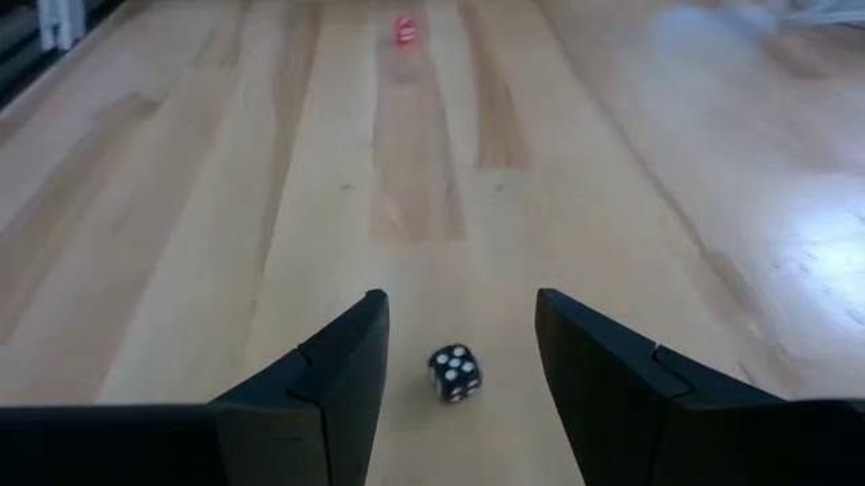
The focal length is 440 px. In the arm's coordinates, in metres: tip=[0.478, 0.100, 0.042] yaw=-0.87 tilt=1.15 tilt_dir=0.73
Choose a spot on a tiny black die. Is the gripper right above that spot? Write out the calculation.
Tiny black die: at (454, 374)
Going straight down, the gripper lands at: (471, 396)
Offset right in the image ≈ -0.005 m
Offset up in the image ≈ 0.005 m
Image right, in the arm's axes = (cos(yaw), sin(yaw)) = (cos(-0.87), sin(-0.87)) = (0.645, -0.764)
Image up, in the arm's axes = (-sin(yaw), cos(yaw)) = (0.764, 0.645)
Move = offset right · image right + offset up · image up = -0.005 · (0.645, -0.764) + 0.005 · (0.764, 0.645) = (0.001, 0.007) m
Target = tip + move = (0.478, 0.100) + (0.001, 0.007) = (0.479, 0.107) m
Length of the move = √(0.001² + 0.007²) = 0.007 m
Lined up (within 0.02 m)? 0.007 < 0.02, so yes
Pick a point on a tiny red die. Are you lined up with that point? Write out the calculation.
Tiny red die: at (404, 29)
Going straight down, the gripper lands at: (471, 396)
Offset right in the image ≈ -0.033 m
Offset up in the image ≈ 0.287 m
Image right, in the arm's axes = (cos(yaw), sin(yaw)) = (cos(-0.87), sin(-0.87)) = (0.645, -0.764)
Image up, in the arm's axes = (-sin(yaw), cos(yaw)) = (0.764, 0.645)
Move = offset right · image right + offset up · image up = -0.033 · (0.645, -0.764) + 0.287 · (0.764, 0.645) = (0.198, 0.210) m
Target = tip + move = (0.478, 0.100) + (0.198, 0.210) = (0.676, 0.310) m
Length of the move = √(0.198² + 0.210²) = 0.289 m
Lined up (within 0.02 m)? 0.289 ≥ 0.02, so no
